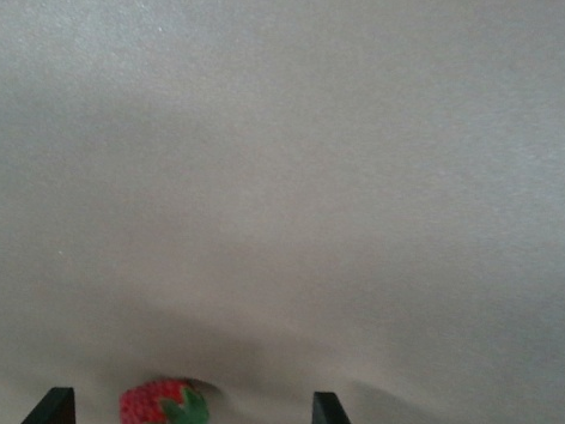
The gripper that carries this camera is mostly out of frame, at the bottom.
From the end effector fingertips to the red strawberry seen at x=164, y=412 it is 1.1 cm.
